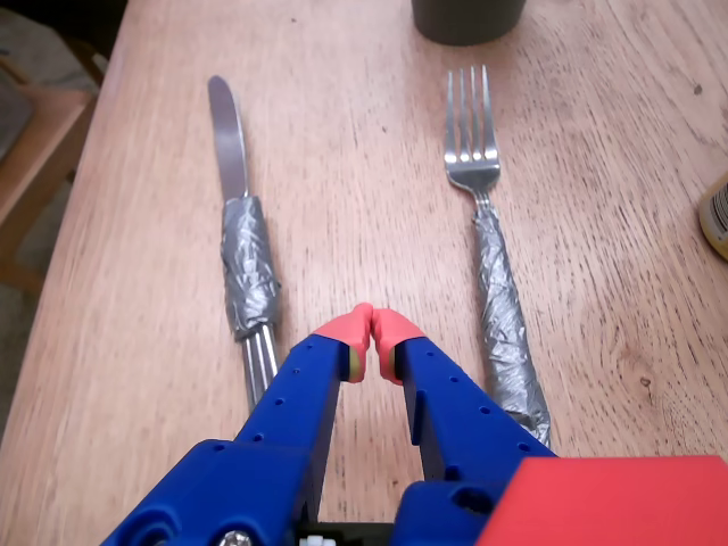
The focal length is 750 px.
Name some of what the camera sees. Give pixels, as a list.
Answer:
- knife (246,245)

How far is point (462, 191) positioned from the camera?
346 mm
